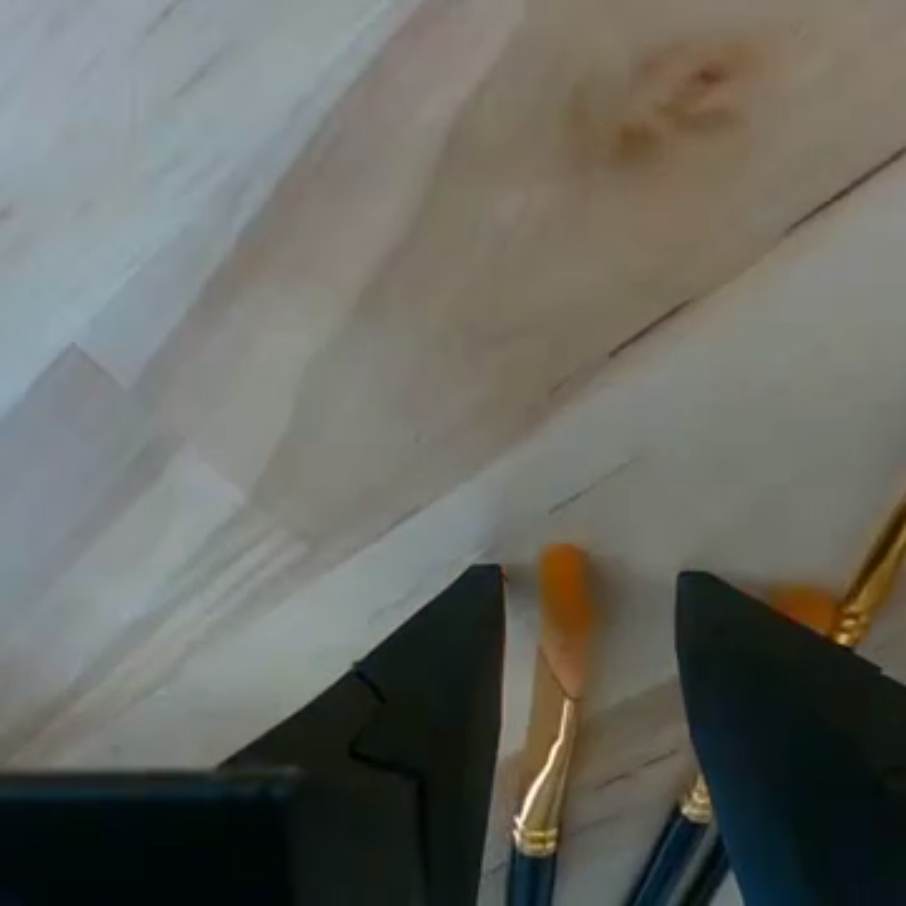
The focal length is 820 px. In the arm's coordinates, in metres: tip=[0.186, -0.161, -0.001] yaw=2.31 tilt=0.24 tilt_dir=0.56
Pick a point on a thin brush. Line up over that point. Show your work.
Thin brush: pixel (557, 660)
Going straight down, the gripper lands at: (591, 602)
Gap right in the picture ≈ -0.004 m
Gap up in the picture ≈ -0.011 m
Picture right, in the arm's axes = (cos(yaw), sin(yaw)) = (cos(2.31), sin(2.31)) = (-0.674, 0.739)
Picture up, in the arm's axes = (-sin(yaw), cos(yaw)) = (-0.739, -0.674)
Move = gap right * picture right + gap up * picture up = -0.004 * (-0.674, 0.739) + (-0.011) * (-0.739, -0.674) = (0.011, 0.004) m
New position = tip + move = (0.186, -0.161) + (0.011, 0.004) = (0.197, -0.157) m
Length of the move = sqrt(0.011^2 + 0.004^2) = 0.012 m
Lined up before moving (within 0.02 m)? 0.012 < 0.02, so yes
